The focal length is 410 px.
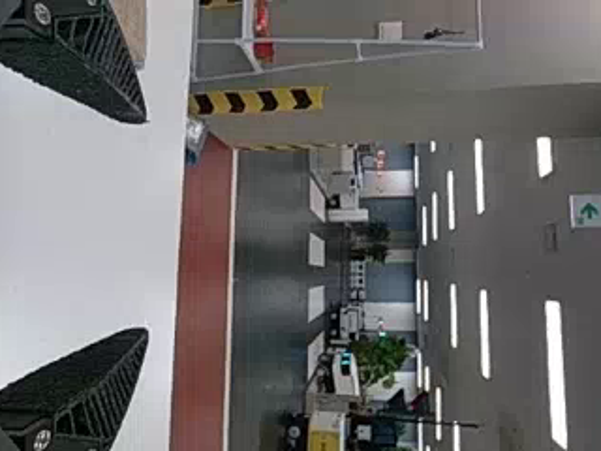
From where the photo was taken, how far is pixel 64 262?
0.375 m

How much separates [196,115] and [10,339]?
225.3cm

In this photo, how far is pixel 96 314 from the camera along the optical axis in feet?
1.373

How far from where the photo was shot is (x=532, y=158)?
13.755ft

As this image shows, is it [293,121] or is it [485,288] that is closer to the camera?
[293,121]

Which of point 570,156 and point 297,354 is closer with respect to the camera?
point 570,156

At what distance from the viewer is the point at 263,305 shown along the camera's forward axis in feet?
13.822

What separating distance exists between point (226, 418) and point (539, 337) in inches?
123.91

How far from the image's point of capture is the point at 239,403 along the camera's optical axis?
3.479 meters

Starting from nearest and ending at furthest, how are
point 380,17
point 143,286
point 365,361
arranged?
1. point 143,286
2. point 380,17
3. point 365,361

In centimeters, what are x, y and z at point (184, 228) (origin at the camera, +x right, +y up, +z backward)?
(-71.6, -1.7, -254.8)

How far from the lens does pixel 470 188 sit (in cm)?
715.3

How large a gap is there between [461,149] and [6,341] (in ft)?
26.491

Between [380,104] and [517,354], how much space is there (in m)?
3.874

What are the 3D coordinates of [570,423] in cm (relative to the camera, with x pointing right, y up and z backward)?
(226.7, -166.7, -335.7)

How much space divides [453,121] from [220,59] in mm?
1414

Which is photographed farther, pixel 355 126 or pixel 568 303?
pixel 568 303

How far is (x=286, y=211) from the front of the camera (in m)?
5.201

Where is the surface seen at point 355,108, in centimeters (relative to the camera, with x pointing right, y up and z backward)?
(31.5, 66.6, -230.3)

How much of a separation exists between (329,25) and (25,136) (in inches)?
86.75

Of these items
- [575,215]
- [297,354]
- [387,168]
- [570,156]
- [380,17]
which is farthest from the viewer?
[387,168]

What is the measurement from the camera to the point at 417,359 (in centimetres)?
1173.9

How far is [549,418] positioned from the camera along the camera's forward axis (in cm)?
382.0
